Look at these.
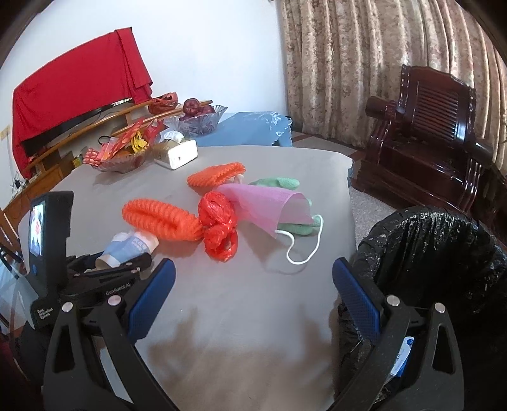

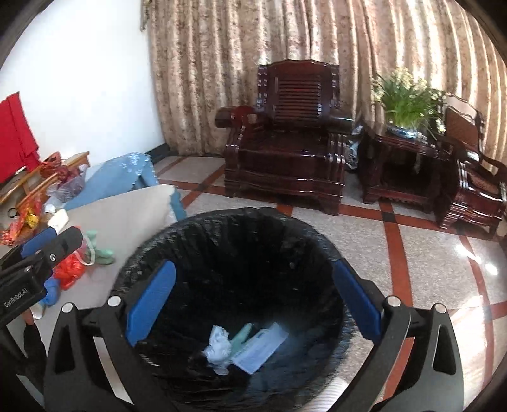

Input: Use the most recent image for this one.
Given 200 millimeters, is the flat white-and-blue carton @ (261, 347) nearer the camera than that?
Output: No.
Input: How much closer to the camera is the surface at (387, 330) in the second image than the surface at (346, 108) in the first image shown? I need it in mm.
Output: 1598 millimeters.
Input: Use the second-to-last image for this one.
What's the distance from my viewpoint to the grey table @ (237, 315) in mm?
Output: 165 millimeters.
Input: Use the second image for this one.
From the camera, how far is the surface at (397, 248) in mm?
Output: 835 millimeters.
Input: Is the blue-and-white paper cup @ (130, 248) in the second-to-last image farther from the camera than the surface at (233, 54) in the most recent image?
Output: No.
